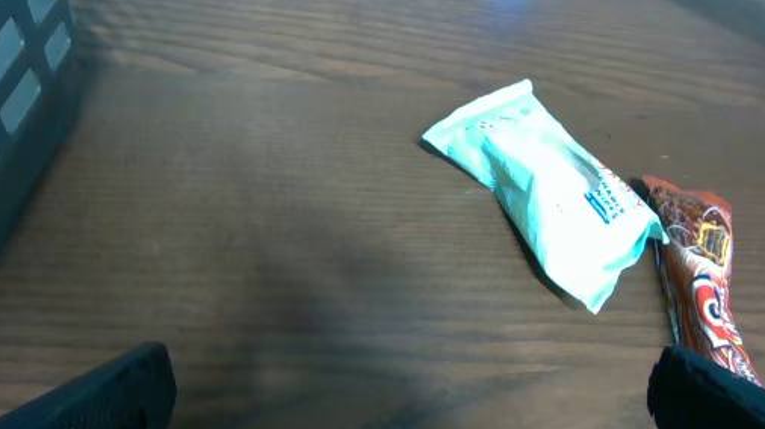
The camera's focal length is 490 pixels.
How far away along the pointing direction is the snack bag at x=696, y=212 from the gripper fingertips (inches)? Roughly is fine. Don't use digits.
Answer: Six inches.
How far away along the pointing direction is the teal packet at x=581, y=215 from the gripper fingertips (inches)? Roughly is fine. Don't use digits.
Answer: Five inches.
Where does the teal packet sit laterally compared with the fingertips (inches)? Roughly is fine. Don't use digits.
Answer: Right: three inches.
